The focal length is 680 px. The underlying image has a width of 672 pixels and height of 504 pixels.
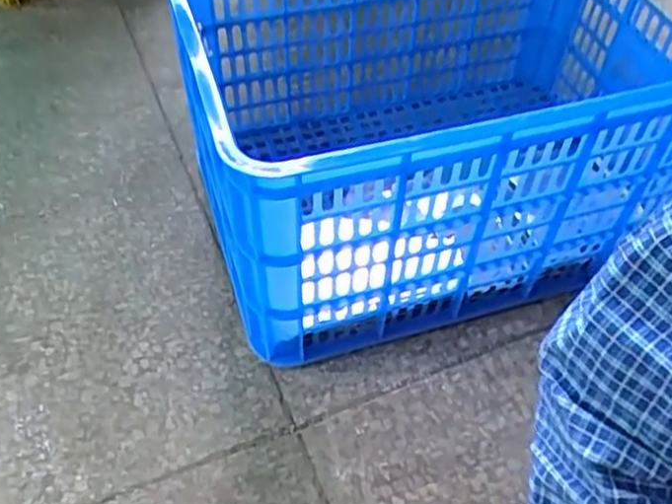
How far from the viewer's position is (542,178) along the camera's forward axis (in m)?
0.539

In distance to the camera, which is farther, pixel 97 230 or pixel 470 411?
pixel 97 230

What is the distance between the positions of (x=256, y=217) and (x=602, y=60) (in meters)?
0.512

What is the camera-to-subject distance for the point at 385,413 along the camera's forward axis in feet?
2.002

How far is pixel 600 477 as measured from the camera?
32.8cm

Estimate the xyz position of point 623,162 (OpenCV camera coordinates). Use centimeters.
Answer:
(23.8, -7.5, 56.0)

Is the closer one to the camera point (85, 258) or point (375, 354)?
point (375, 354)

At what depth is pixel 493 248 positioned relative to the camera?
59.4 centimetres

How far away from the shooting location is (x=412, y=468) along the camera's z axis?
58.0 centimetres

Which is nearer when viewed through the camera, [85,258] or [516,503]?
[516,503]

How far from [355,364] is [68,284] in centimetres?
30.2

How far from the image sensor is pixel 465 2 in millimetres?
789

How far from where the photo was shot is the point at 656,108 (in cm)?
51.5

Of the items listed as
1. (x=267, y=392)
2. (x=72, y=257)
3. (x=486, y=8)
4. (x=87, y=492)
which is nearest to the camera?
(x=87, y=492)

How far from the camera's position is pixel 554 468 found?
14.36 inches

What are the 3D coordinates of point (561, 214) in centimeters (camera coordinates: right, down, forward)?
(19.7, -3.3, 59.0)

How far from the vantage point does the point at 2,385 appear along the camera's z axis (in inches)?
24.32

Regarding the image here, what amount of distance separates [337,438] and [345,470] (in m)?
0.030

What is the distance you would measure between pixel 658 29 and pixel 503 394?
397 millimetres

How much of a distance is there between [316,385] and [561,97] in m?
0.493

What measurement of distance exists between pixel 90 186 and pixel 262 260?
35.6 cm

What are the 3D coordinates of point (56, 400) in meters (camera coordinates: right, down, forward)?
(-0.248, 0.132, 0.609)

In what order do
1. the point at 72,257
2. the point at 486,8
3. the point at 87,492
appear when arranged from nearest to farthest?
the point at 87,492 → the point at 72,257 → the point at 486,8
